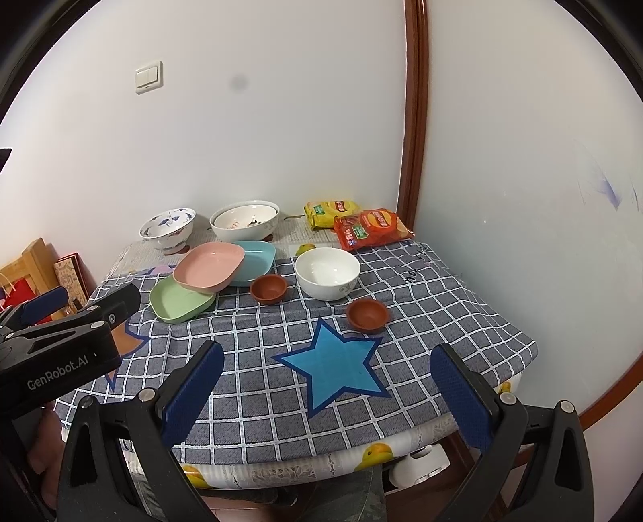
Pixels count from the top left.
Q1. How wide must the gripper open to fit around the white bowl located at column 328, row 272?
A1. ~4.7 inches.

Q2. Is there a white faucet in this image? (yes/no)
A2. No.

